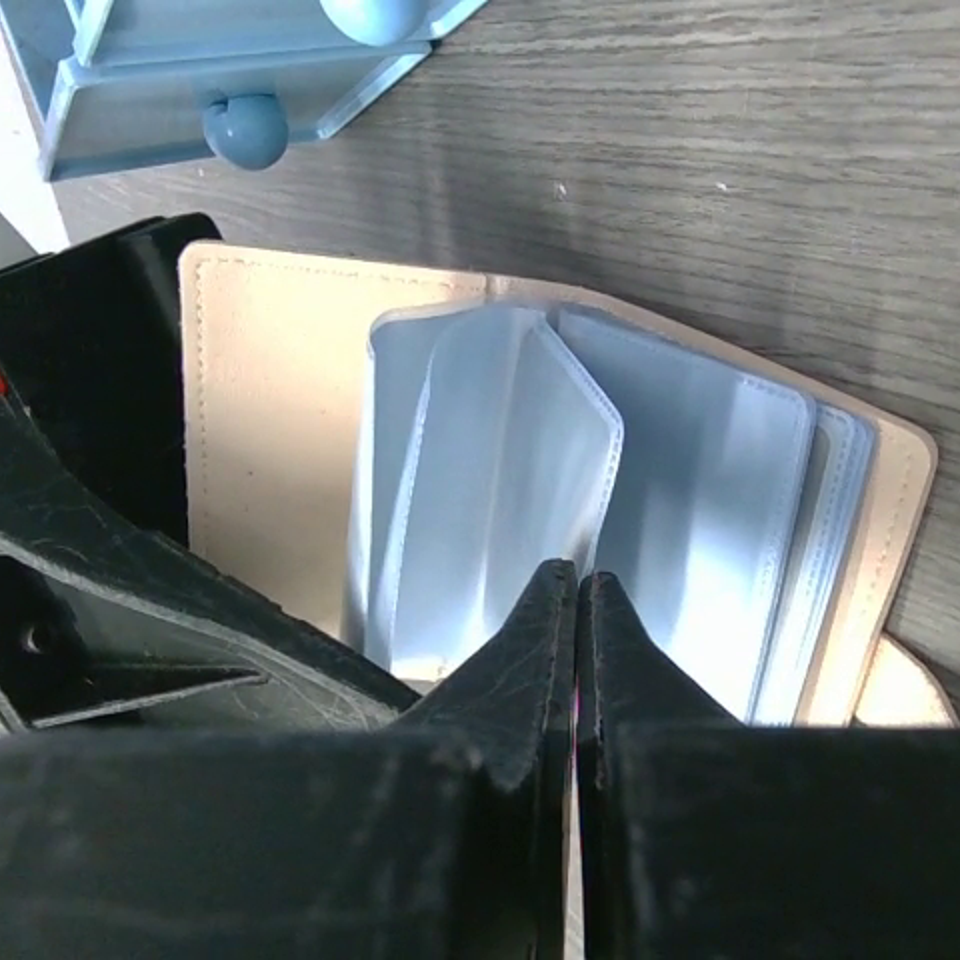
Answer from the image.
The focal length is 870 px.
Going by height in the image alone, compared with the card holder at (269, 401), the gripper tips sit lower.
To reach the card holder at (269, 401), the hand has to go left.
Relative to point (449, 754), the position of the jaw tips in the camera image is higher.
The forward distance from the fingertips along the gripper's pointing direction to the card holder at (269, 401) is 1.4 inches.
